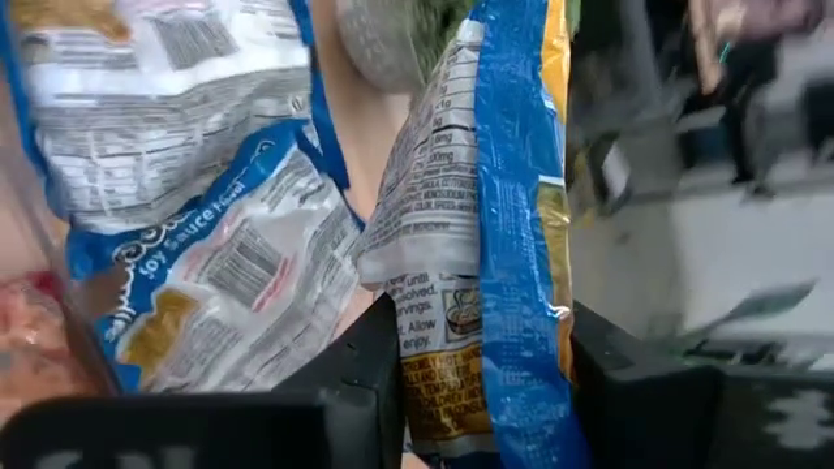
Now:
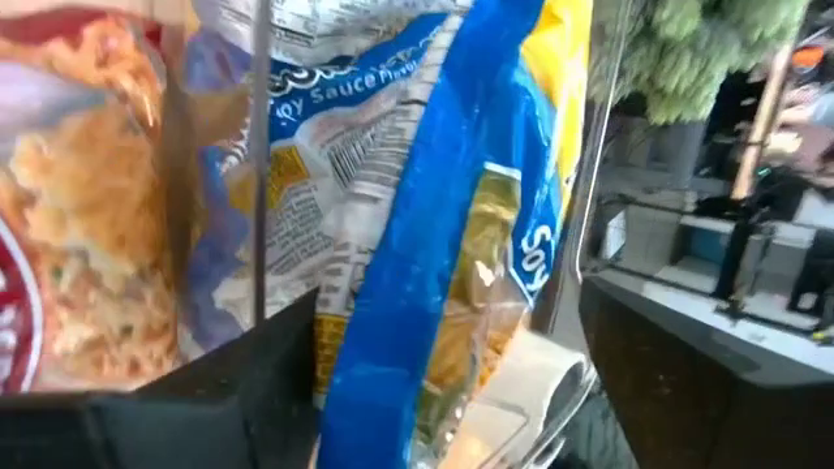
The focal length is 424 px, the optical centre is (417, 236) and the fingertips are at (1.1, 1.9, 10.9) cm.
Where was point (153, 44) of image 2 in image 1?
[43, 291]
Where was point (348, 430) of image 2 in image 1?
out of view
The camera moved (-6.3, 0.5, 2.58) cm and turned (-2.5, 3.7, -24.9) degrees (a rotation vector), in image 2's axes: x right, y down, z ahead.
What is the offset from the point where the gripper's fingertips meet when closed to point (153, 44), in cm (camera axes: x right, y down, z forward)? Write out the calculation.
Same point in image 1: (43, 291)
Lens distortion: small
Corrected for the turn = (43, 291) rotated by (2.5, -3.7, 24.9) degrees = (7, 97)
Parallax in x = 7 - 153 = -146 px
Pixels from centre = 7 - 417 = -410 px
Depth = (focal length * move right - pixels from centre * move ahead) / parallax = (424 * (-6.3) - (-410) * 2.58) / (-146) = (-2671.2 - (-1057.8)) / (-146) = -1613.4 / (-146) = 11.1 cm
Right of the camera = (x - centre x) * depth / focal length = (153 - 417) * 11.1 / 424 = -6.9 cm
Down from the camera = (y - centre y) * depth / focal length = (44 - 236) * 11.1 / 424 = -5.0 cm
Offset = (right, down, depth) - fingertips = (-6.9, -5.0, 11.1) - (1.1, 1.9, 10.9) = (-8.0, -6.9, 0.2) cm
Is that point where the fingertips would close? no
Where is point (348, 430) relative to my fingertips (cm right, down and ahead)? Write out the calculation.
Same point in image 1: out of view, so can't triangulate
Depth ~ 6.8 cm
Right of the camera = (x - centre x) * depth / focal length = (348 - 417) * 6.8 / 424 = -1.1 cm
Down from the camera = (y - centre y) * depth / focal length = (430 - 236) * 6.8 / 424 = 3.1 cm
Offset = (right, down, depth) - fingertips = (-1.1, 3.1, 6.8) - (1.1, 1.9, 10.9) = (-2.2, 1.2, -4.1) cm
Is that point where the fingertips would close? maybe
